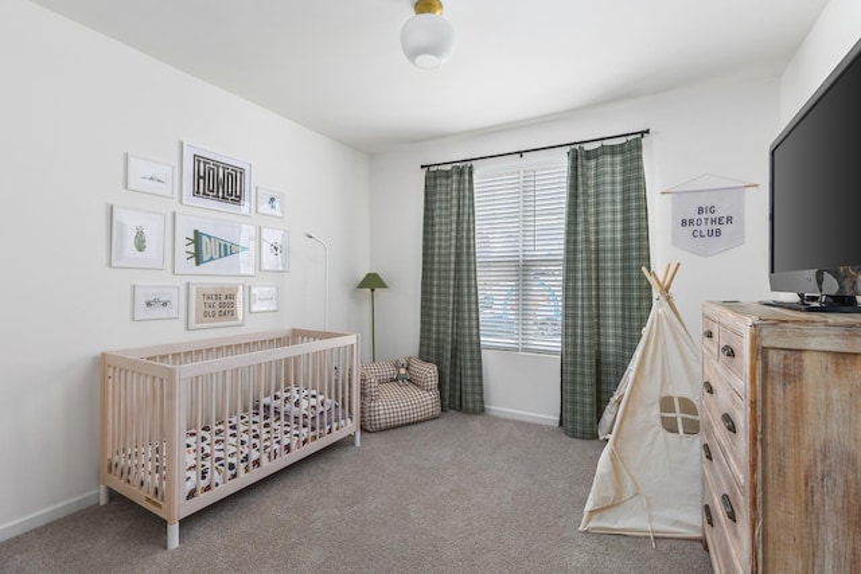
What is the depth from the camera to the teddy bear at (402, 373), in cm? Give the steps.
Edges: (401, 359), (402, 384)
True size across the line of sight ≈ 22.9 cm
Apparent size = √((402 - 401)² + (384 - 359)²) = 25 px
Focal length ≈ 410 px
Depth = focal length · true size / apparent size = 410 · 22.9 / 25 = 375.6 cm
